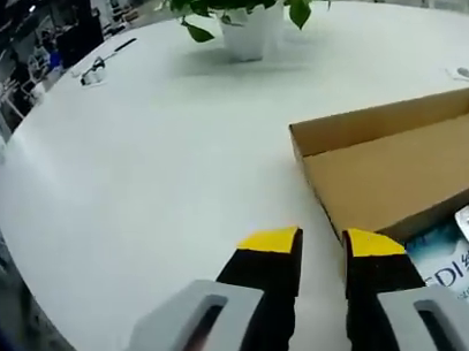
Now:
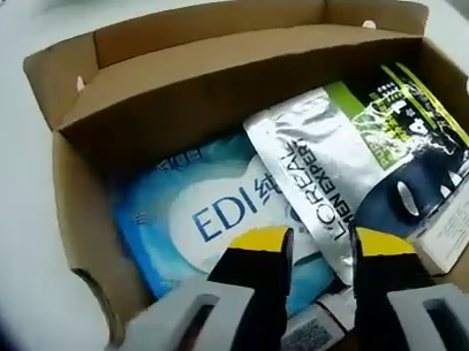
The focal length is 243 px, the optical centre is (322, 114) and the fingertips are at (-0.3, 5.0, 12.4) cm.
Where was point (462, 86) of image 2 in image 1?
out of view
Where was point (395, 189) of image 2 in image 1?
out of view
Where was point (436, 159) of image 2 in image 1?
out of view
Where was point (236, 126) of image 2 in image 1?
[450, 218]
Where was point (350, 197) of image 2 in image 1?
out of view
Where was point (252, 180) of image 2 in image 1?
[460, 255]
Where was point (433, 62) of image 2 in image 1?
out of view
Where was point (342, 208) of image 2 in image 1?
out of view
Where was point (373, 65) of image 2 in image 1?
out of view
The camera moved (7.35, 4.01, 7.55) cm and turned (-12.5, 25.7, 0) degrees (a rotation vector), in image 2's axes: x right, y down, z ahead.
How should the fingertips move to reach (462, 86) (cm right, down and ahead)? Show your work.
In image 1: out of view, so can't triangulate
Estimated depth ≈ 20.2 cm
Right of the camera ≈ 13.3 cm
Down from the camera ≈ -2.7 cm
Offset = (right, down, depth) - fingertips = (13.3, -2.7, 20.2) - (-0.3, 5.0, 12.4) = (13.6, -7.7, 7.8) cm
Would closing now pinch that exact spot? no
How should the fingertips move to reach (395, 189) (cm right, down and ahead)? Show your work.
In image 1: out of view, so can't triangulate
Estimated depth ≈ 14.4 cm
Right of the camera ≈ 4.6 cm
Down from the camera ≈ 4.7 cm
Offset = (right, down, depth) - fingertips = (4.6, 4.7, 14.4) - (-0.3, 5.0, 12.4) = (4.9, -0.3, 2.0) cm
Would closing now pinch that exact spot? no
